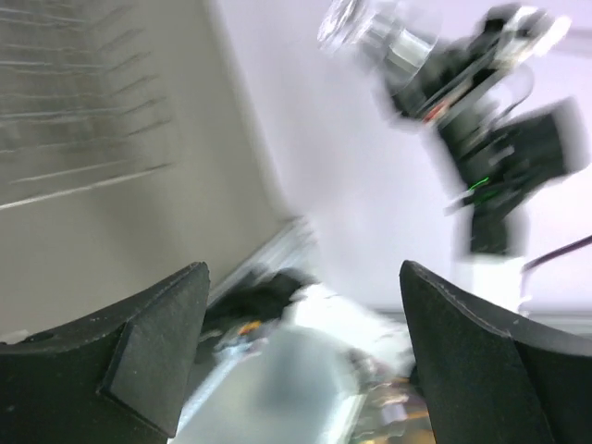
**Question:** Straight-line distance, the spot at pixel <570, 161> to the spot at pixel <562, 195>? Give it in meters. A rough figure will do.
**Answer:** approximately 0.37 m

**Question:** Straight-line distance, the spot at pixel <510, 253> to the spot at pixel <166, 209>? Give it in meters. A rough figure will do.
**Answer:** approximately 0.49 m

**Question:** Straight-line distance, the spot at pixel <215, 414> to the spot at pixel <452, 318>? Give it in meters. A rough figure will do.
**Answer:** approximately 0.64 m

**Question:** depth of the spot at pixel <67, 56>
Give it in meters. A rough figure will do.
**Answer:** approximately 0.47 m

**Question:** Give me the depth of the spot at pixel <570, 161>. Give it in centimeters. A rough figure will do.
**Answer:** approximately 35 cm

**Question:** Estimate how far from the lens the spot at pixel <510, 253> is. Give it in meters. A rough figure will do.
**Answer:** approximately 0.40 m

